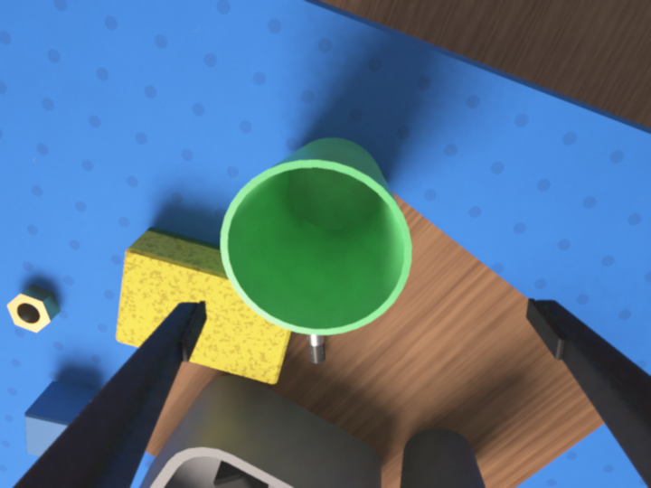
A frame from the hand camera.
Prompt: Depth reading at the point at (344,481) (inches)?
Response: around 13.8 inches

Prompt: Is the sponge at (196,276) in excess of 9 inches from the lens?
Response: yes

Prompt: Is the block at (53,414) or the cup at (317,240) the nearer one?
Response: the cup

Prompt: Out of the point at (351,126) and the point at (31,372), which is closer in?
Response: the point at (351,126)

Prompt: camera to the point at (636,53) distance pls
I need it in inches.
Response: around 36.0 inches

Prompt: Pick the nearer of the point at (628,24) and the nut at (28,314).
Response: the nut at (28,314)

Prompt: Please tell me the depth of the point at (334,337) as seen from the camera. I need it in inches.
Response: around 14.1 inches

Prompt: The point at (409,471) is how far from the camera (inches)?
Response: around 14.0 inches

